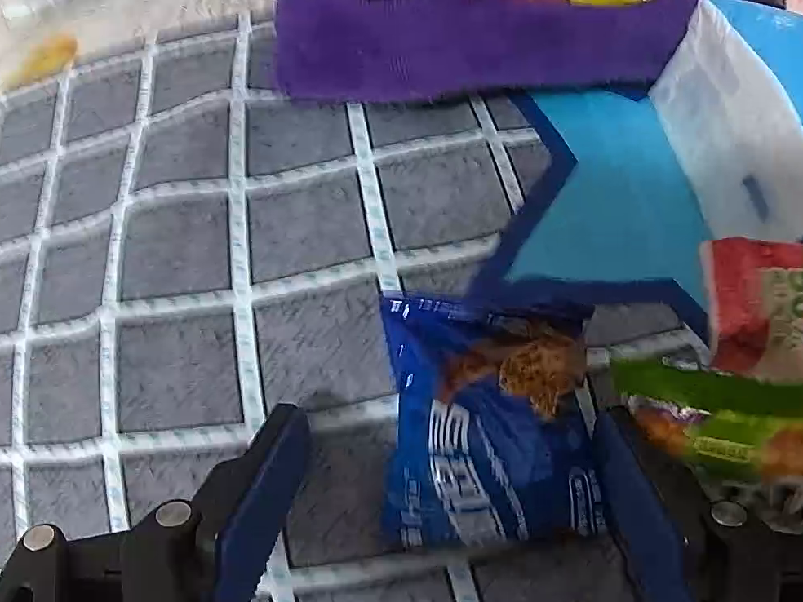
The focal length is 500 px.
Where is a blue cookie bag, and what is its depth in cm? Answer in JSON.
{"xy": [494, 452], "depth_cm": 10.2}
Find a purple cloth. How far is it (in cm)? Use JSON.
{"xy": [363, 28], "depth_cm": 14.1}
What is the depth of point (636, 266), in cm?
14.3
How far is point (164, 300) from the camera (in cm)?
12.9
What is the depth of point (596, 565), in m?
0.103
